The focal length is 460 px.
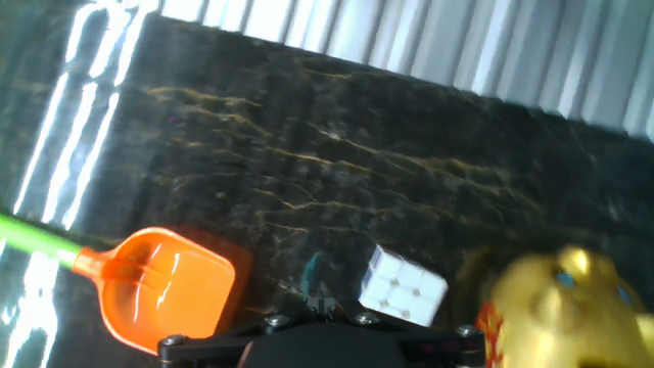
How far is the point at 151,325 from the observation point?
0.417 metres

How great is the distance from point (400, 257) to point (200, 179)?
0.194 meters

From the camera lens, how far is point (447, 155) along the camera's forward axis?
420 mm

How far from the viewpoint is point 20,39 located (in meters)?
0.437

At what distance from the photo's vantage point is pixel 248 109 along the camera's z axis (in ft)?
1.404

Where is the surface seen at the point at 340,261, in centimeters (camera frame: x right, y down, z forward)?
(1.0, 7.4, 42.2)

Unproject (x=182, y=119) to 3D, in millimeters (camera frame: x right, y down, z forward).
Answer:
(-137, -56, 429)

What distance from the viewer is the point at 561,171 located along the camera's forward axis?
41.6 centimetres

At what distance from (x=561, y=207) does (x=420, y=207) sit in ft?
0.410

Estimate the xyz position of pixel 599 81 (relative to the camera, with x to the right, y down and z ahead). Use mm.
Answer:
(242, -89, 418)

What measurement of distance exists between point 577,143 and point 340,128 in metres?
0.213

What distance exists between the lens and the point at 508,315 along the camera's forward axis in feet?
1.082

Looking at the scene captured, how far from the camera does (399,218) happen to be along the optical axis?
16.55 inches

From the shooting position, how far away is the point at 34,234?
0.411 m

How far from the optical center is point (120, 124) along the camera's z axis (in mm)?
431

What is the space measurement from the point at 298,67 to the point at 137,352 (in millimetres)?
300

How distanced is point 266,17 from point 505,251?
0.306 meters

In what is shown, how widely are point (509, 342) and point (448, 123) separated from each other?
0.635 ft
